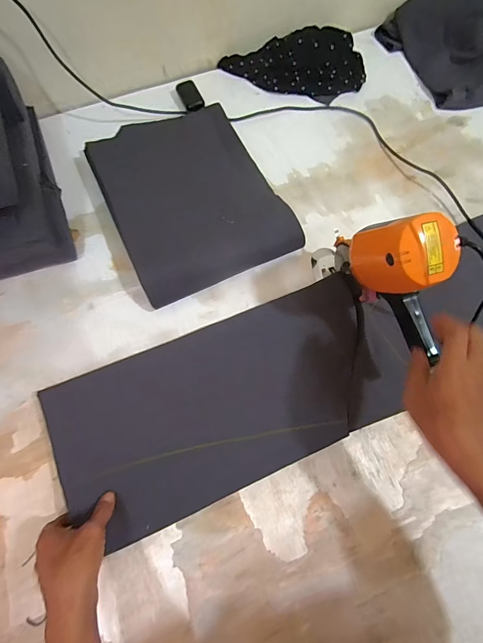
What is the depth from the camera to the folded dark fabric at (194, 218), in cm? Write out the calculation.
Edge pixels: (133, 123), (203, 290)
True size across the view ≈ 34.6 cm
Apparent size = √((203 - 133)² + (290 - 123)²) = 181 px
Focal length ≈ 350 px
Distance from the camera = focal length × true size / apparent size = 350 × 34.6 / 181 = 66.9 cm
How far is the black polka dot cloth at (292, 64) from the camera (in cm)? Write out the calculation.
Edge pixels: (226, 73), (349, 32)
True size across the view ≈ 29.7 cm
Apparent size = √((349 - 226)² + (73 - 32)²) = 130 px
Distance from the camera = focal length × true size / apparent size = 350 × 29.7 / 130 = 80.0 cm
